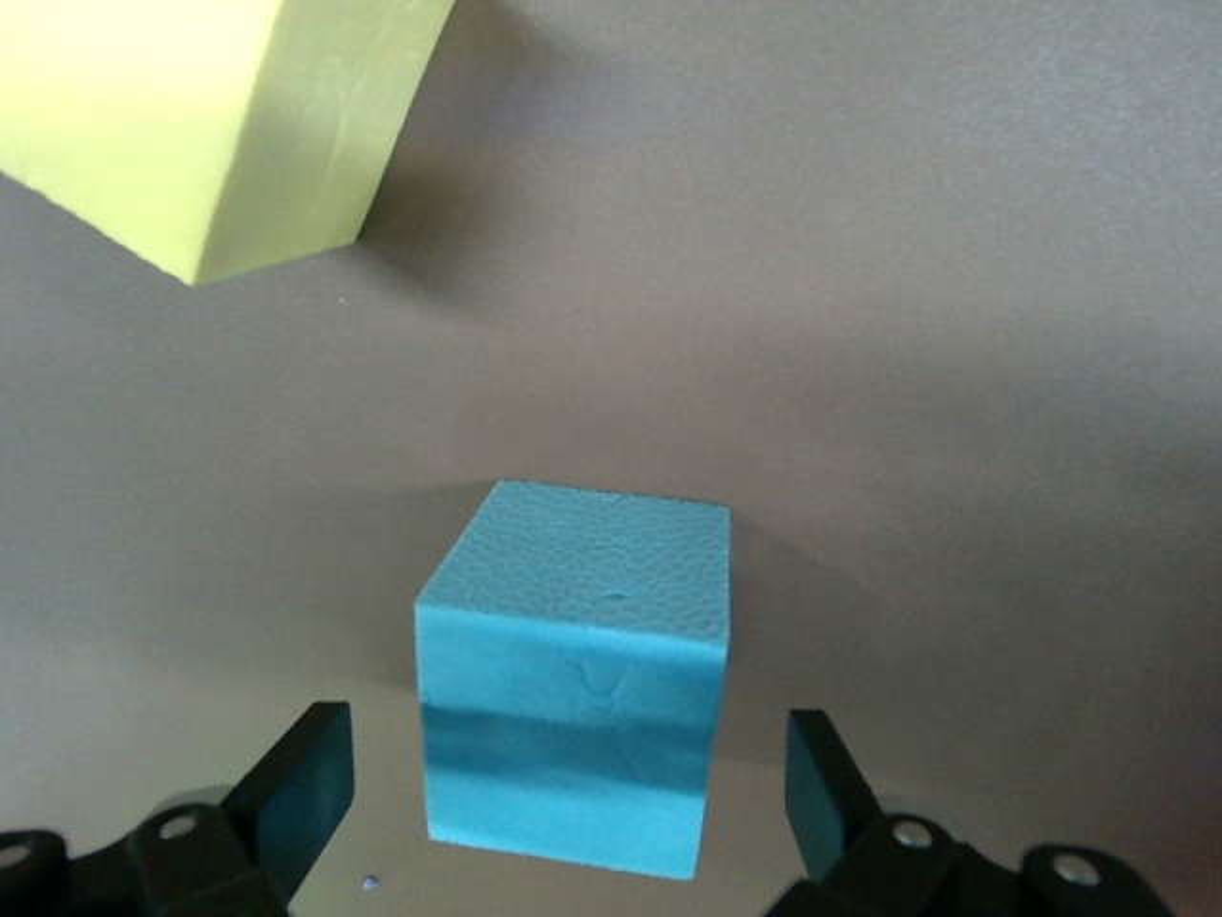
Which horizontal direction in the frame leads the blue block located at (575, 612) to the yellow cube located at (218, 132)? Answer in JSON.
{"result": "left"}

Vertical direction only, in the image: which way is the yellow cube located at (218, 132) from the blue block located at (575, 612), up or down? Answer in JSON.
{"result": "up"}

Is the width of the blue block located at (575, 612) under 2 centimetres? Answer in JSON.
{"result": false}

